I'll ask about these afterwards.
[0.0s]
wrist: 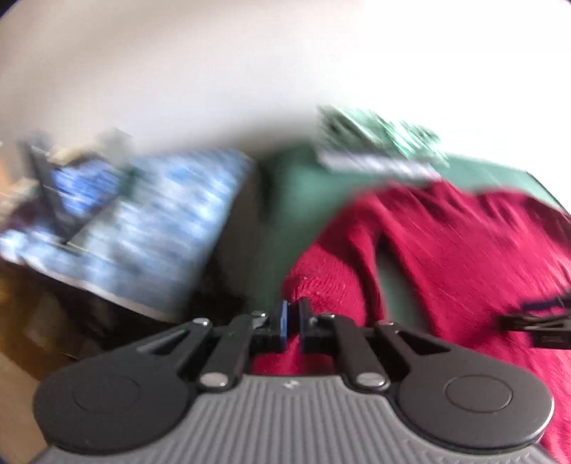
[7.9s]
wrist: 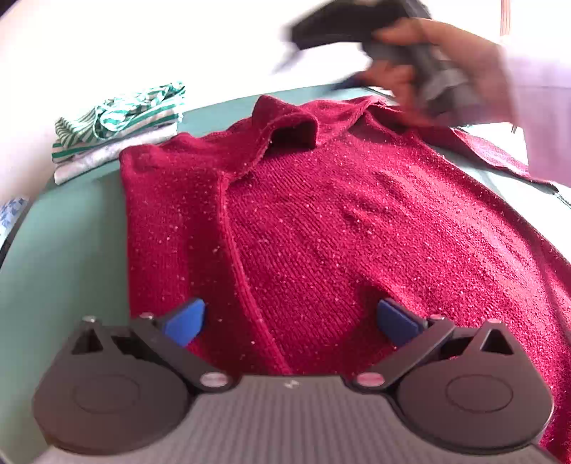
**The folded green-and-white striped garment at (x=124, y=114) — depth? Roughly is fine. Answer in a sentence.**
The distance between the lens and the folded green-and-white striped garment at (x=124, y=114) is 34 centimetres.

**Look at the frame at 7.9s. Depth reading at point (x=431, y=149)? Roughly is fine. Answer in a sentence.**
Seen from the camera, point (x=431, y=149) lies at a depth of 28 centimetres.

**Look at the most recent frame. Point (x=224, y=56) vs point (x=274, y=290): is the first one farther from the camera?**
yes

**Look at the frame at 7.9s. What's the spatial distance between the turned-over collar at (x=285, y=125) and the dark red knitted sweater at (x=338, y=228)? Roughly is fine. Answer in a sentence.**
The actual distance between the turned-over collar at (x=285, y=125) and the dark red knitted sweater at (x=338, y=228) is close to 15 centimetres.

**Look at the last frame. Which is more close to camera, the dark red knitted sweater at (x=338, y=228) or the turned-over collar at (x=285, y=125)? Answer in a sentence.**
When the dark red knitted sweater at (x=338, y=228) and the turned-over collar at (x=285, y=125) are compared by distance to the camera, the closer is the dark red knitted sweater.

